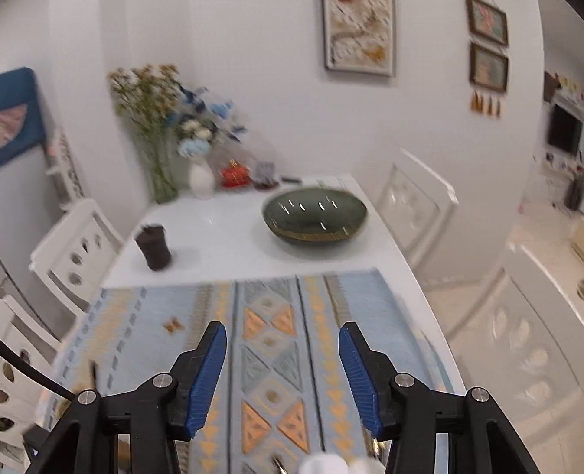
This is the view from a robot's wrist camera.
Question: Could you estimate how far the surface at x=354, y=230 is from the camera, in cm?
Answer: 61.4 cm

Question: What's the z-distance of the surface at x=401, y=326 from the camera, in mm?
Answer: 447 mm

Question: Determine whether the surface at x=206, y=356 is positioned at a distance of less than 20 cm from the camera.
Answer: Yep

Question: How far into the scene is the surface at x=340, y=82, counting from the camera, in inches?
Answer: 34.2 in

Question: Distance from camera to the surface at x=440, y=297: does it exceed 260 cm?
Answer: Nope

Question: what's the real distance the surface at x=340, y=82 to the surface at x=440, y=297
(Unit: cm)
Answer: 141.9 cm

